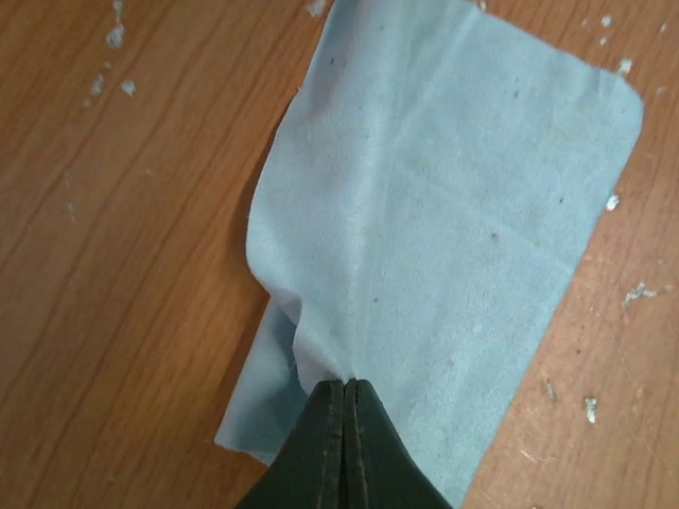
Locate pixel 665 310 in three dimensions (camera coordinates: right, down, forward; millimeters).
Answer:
(89, 15, 111)

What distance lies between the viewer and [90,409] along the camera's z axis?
0.107 metres

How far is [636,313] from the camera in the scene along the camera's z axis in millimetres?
111

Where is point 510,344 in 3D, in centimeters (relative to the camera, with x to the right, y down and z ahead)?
(4.6, 2.3, 10.9)

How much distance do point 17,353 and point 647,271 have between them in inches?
6.72

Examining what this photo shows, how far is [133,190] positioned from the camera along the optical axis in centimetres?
11.5

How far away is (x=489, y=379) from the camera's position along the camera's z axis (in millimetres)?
108

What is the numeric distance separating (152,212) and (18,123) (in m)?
0.048

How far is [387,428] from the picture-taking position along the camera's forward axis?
0.069 meters

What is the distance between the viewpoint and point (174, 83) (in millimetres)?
119

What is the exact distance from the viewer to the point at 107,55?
0.120 meters

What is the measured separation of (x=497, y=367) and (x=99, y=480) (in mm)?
106

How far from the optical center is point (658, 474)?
0.345 ft

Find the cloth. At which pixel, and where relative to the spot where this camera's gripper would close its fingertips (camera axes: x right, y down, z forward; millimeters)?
(446,212), offset (29, -47, 19)
